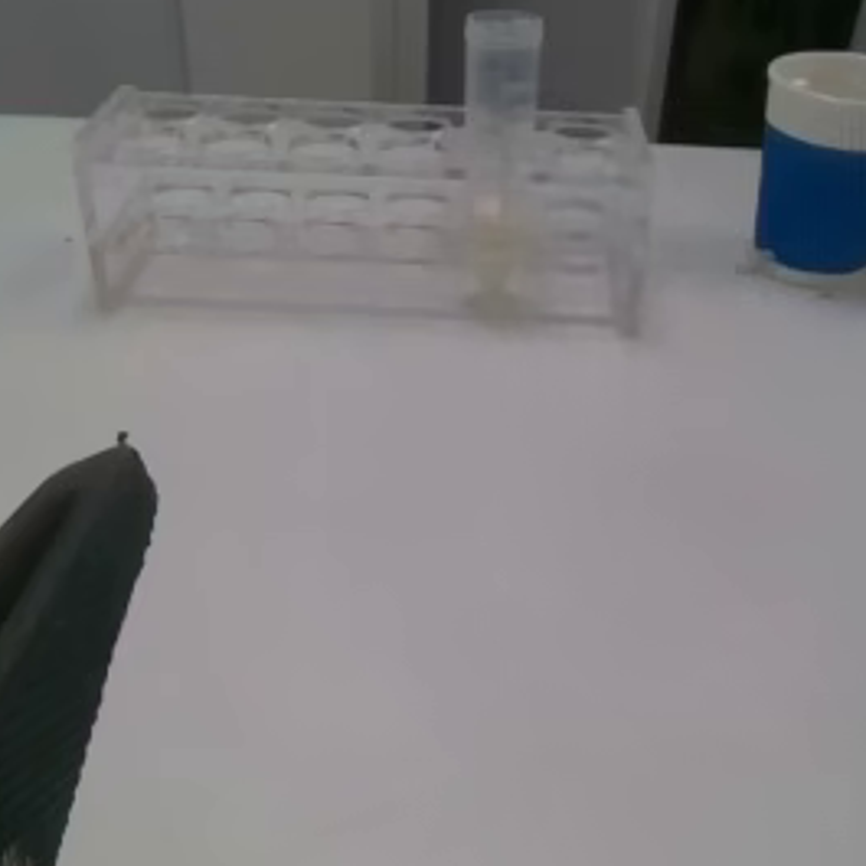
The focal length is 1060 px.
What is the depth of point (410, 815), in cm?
26.7
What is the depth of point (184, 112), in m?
0.480
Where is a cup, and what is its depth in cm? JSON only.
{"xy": [848, 119], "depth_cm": 45.5}
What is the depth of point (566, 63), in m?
1.208
